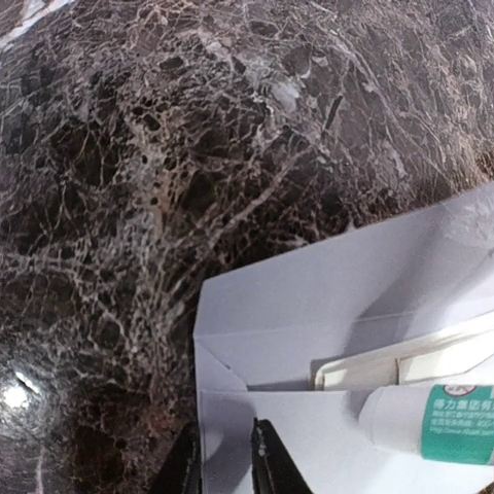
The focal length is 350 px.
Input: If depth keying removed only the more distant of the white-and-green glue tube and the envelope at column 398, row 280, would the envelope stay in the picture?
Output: no
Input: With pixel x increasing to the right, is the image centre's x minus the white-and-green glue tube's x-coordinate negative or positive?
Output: negative
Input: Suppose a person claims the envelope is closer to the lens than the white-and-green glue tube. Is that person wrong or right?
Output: wrong
